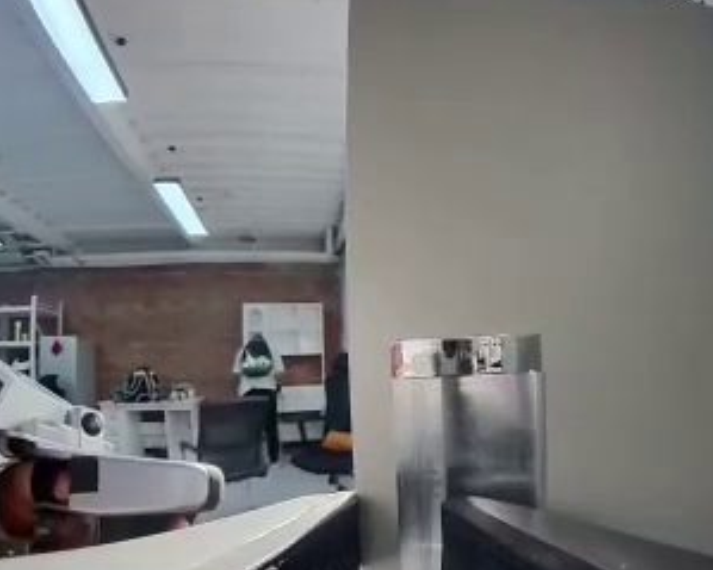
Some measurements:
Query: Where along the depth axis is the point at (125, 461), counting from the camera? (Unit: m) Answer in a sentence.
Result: The distance from the camera to the point at (125, 461) is 0.16m.
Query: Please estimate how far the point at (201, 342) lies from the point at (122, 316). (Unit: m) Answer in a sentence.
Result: The distance of the point at (201, 342) from the point at (122, 316) is about 1.05m.
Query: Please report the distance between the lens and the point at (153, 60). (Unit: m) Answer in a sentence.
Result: The point at (153, 60) has a depth from the camera of 1.82m.
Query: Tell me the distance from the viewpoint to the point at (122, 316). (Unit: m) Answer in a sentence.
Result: From the look of it, the point at (122, 316) is 4.11m from the camera.
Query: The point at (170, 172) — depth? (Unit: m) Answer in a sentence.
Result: The distance from the camera to the point at (170, 172) is 3.06m.
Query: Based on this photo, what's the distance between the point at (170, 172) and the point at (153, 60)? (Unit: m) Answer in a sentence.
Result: Measured in 3D, the distance from the point at (170, 172) to the point at (153, 60) is 1.35m.
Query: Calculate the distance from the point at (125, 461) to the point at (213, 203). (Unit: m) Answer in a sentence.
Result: The distance of the point at (125, 461) from the point at (213, 203) is about 3.95m.
